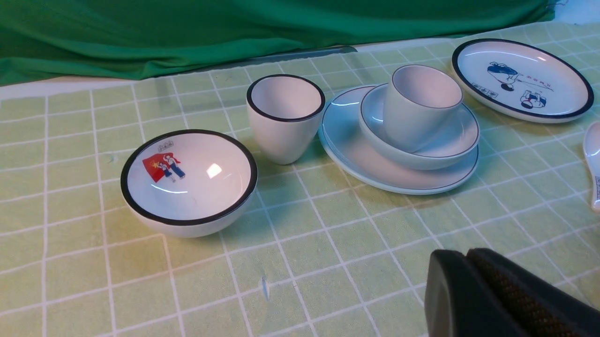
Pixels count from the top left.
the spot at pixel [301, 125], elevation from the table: 7 cm
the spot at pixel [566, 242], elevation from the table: 0 cm
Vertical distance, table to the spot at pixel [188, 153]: 3 cm
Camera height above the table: 32 cm
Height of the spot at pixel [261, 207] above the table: 0 cm
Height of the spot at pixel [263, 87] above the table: 7 cm
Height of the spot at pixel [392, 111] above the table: 7 cm
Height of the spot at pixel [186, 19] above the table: 5 cm
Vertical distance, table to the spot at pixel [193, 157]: 3 cm
